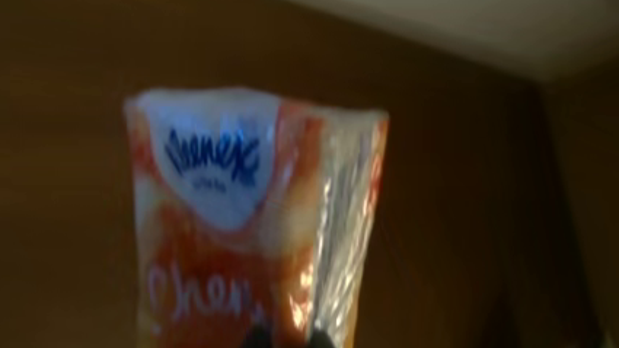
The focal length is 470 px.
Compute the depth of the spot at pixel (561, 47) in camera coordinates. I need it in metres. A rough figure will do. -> about 0.52 metres
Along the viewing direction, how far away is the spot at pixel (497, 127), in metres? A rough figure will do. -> about 0.53 metres
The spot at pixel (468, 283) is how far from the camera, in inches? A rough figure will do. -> about 16 inches
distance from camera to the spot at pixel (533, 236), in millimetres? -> about 523 millimetres
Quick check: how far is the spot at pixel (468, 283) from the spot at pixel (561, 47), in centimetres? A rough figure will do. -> about 28 centimetres
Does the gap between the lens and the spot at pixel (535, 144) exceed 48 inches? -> no
